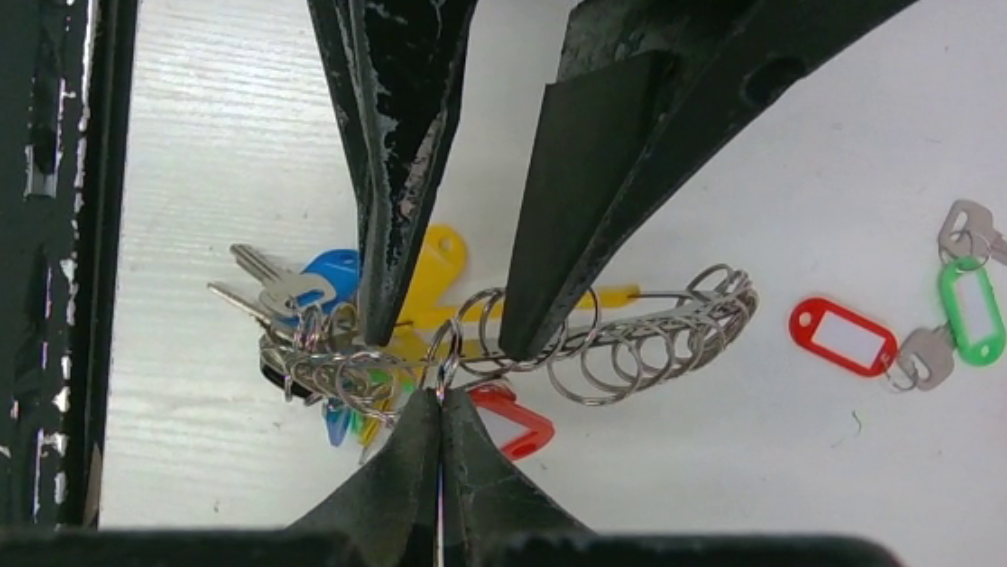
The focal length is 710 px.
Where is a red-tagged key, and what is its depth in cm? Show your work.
Pixel: (825, 329)
Edges: (831, 360), (854, 313)
Size in pixels = √((854 - 831)² + (360 - 313)²) = 52 px
Physical size ≈ 2.2 cm
Distance from the camera = focal length · physical size / size in pixels = 710 · 2.2 / 52 = 30.0 cm
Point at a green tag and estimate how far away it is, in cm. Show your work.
Pixel: (966, 289)
Edges: (955, 260), (989, 363)
Size in pixels = √((989 - 955)² + (363 - 260)²) = 108 px
Physical size ≈ 4.7 cm
Distance from the camera = focal length · physical size / size in pixels = 710 · 4.7 / 108 = 30.9 cm
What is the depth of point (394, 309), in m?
0.14
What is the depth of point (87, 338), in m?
0.26
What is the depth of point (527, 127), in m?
0.27
